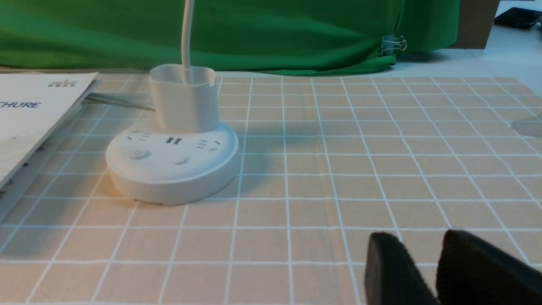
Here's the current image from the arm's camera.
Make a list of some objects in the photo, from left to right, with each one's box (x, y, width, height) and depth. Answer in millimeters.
- green cloth: [0, 0, 459, 76], 608 mm
- white printed brochure: [0, 73, 97, 115], 441 mm
- white round lamp base: [106, 122, 135, 83], 368 mm
- black binder clip: [381, 35, 26, 21], 616 mm
- black plastic object: [495, 7, 47, 23], 856 mm

